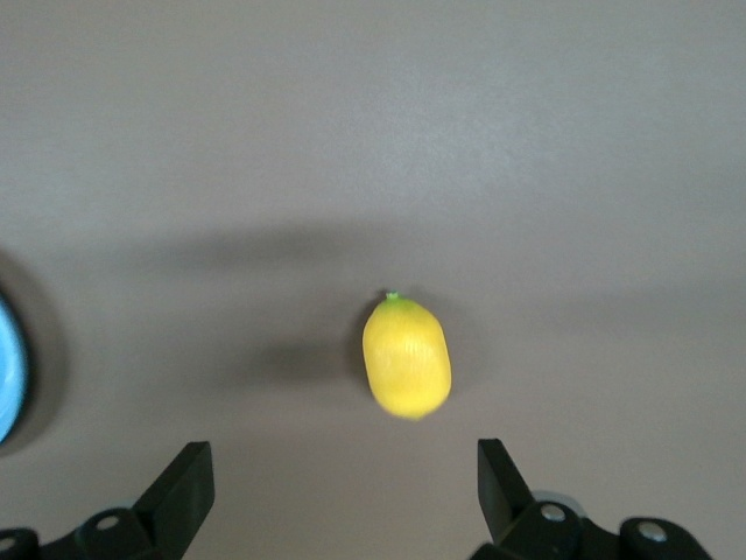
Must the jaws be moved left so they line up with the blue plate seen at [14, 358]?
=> yes
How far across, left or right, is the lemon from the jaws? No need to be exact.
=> From here, 3cm right.
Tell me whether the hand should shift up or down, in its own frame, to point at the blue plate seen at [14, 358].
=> Move the gripper down.
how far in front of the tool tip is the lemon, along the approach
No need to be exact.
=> Looks like 14cm.
